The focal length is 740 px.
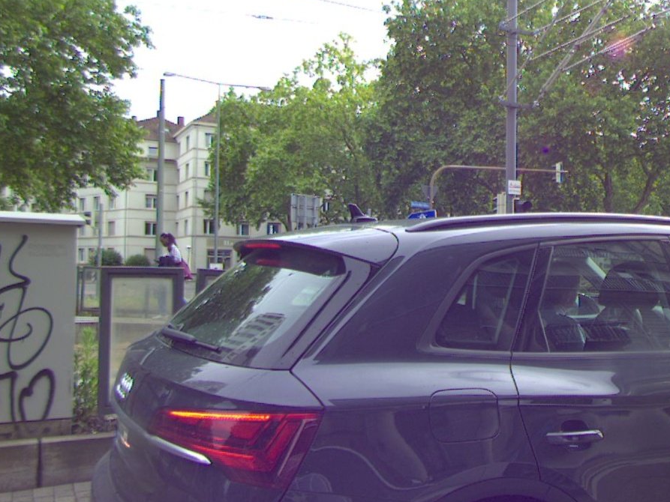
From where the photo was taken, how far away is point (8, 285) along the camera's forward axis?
447cm

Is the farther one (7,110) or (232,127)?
(232,127)

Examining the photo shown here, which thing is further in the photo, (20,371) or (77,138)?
(77,138)

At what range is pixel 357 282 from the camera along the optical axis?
224cm

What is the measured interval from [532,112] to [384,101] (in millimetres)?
11134

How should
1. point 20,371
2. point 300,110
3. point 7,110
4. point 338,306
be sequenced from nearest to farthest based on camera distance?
1. point 338,306
2. point 20,371
3. point 7,110
4. point 300,110

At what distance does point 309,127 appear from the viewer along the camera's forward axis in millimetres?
55955

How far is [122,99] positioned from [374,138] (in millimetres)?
16210

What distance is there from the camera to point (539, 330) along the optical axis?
11.6 feet

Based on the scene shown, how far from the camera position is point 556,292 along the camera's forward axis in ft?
11.8

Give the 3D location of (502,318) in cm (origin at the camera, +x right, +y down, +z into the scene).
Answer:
(55, 21, 235)

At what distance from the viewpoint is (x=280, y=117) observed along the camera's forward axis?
215 feet

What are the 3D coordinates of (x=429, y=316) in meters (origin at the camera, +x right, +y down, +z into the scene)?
(0.29, 0.19, 2.21)

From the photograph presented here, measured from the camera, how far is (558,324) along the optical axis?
3.49 m

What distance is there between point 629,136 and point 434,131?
13300 millimetres

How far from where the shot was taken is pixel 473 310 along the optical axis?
94.4 inches

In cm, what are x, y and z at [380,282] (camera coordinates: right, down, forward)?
(14, 9, 218)

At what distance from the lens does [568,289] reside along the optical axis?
11.6 feet

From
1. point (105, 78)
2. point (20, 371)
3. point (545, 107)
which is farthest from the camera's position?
point (105, 78)

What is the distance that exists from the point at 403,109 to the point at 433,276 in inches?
1949

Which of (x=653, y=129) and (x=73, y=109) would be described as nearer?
(x=73, y=109)

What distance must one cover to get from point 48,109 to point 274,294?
31824 mm

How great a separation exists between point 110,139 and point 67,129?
2.06 metres
